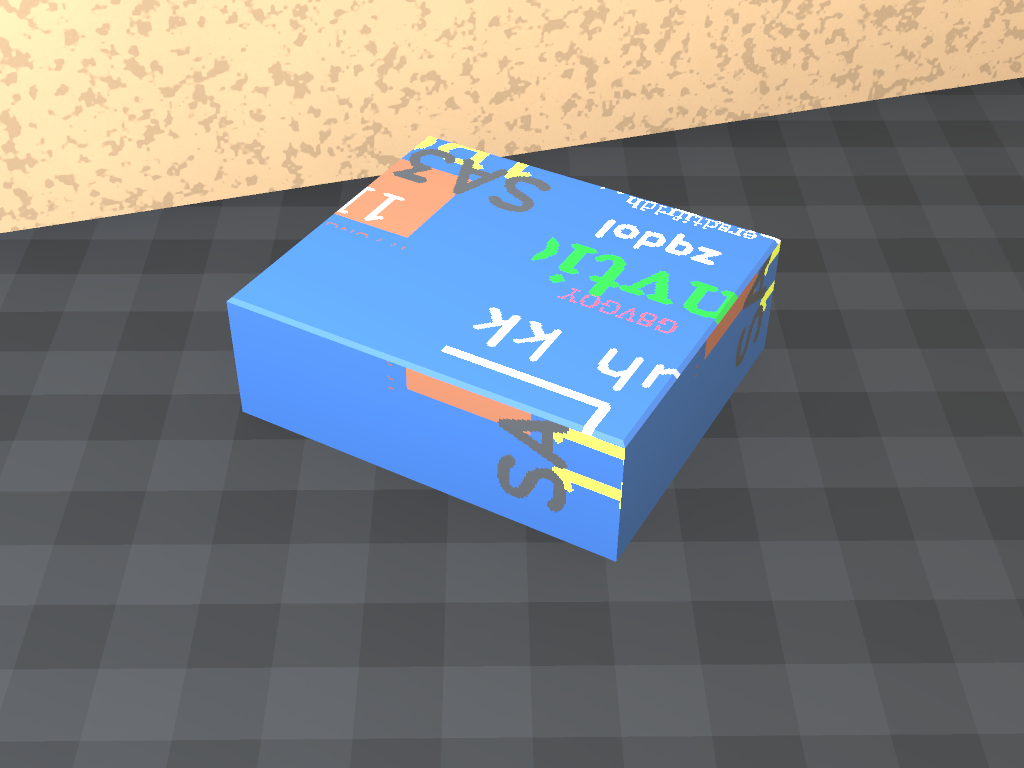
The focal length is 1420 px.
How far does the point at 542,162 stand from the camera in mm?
361

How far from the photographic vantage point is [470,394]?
0.247 m

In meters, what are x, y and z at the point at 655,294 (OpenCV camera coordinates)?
(0.027, -0.017, 0.268)

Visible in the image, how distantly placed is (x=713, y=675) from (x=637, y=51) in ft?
0.574

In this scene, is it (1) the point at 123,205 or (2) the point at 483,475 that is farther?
(1) the point at 123,205

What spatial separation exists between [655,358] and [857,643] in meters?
0.060

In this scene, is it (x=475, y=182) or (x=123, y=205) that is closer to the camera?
(x=475, y=182)

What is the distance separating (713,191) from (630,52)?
4.0 centimetres

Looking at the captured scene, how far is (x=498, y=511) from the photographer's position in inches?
10.28

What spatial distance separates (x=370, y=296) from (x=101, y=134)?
95 millimetres

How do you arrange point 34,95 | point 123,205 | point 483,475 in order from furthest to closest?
point 123,205, point 34,95, point 483,475

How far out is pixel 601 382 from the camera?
0.247 m

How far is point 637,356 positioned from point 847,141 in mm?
146

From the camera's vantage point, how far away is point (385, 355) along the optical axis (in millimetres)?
253

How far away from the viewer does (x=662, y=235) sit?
0.930 ft

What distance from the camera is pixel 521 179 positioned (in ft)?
0.983

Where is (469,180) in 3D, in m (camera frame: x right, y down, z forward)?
(-0.009, -0.043, 0.299)

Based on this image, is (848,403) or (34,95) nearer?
(848,403)

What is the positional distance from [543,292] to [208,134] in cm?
10.6

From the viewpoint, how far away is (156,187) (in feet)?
1.096

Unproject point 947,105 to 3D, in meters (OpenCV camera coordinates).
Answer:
(0.118, -0.076, 0.386)

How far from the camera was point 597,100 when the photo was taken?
35.6 centimetres

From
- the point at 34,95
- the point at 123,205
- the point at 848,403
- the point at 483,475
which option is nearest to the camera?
the point at 483,475
